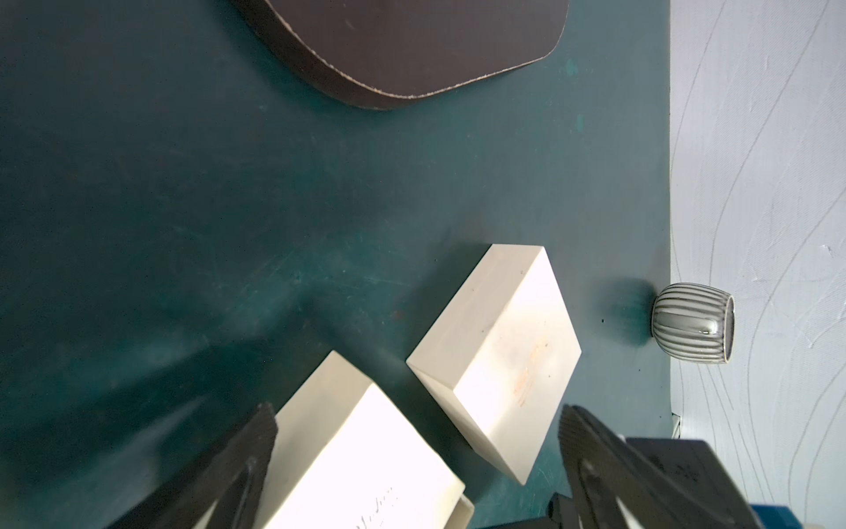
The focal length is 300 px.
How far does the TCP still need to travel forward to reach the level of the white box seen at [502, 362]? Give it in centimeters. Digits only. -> 4.6
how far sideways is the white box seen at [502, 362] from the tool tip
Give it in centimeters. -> 4.1 to the right
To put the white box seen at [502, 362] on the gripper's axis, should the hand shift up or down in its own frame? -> down
